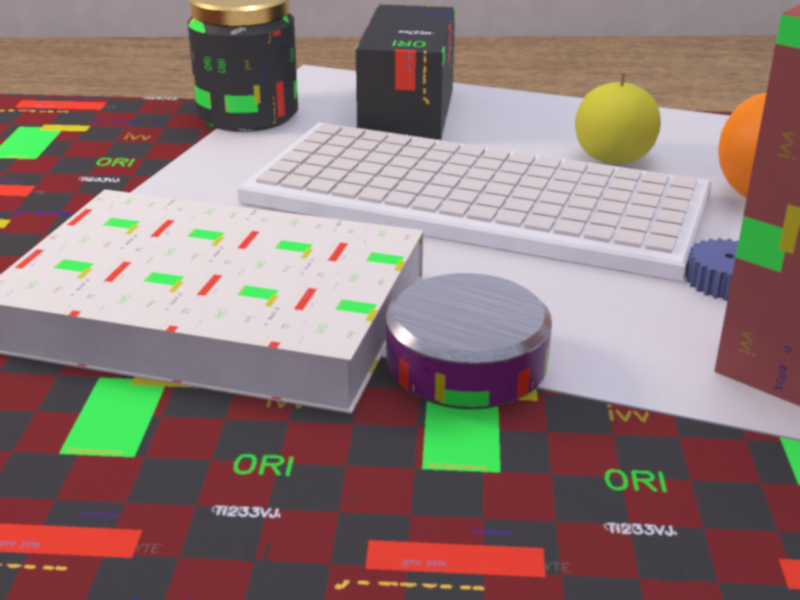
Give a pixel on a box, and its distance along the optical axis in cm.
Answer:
(406, 70), 79.6 cm

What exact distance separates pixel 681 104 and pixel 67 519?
2.485 meters

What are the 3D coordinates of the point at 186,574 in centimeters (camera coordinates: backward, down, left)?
(-43.2, 11.2, 8.7)

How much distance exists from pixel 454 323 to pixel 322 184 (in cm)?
22.2

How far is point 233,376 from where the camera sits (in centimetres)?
53.5

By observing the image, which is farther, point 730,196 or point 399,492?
point 730,196

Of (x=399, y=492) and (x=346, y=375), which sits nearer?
(x=399, y=492)

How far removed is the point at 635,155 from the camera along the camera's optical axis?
0.770m

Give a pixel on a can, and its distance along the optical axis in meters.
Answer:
[468, 340], 0.517 meters

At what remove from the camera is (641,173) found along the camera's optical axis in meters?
0.743

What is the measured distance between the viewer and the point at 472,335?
0.521m

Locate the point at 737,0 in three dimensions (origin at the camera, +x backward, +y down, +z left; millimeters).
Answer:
(-3173, -897, -1011)

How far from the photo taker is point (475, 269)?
0.651 m

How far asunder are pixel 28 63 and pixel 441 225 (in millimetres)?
2608

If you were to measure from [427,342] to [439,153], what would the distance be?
0.279 meters

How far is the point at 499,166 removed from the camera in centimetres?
74.7

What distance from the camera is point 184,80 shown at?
2.856 m

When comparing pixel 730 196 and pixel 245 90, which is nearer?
pixel 730 196

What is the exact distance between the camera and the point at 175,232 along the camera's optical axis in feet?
2.041
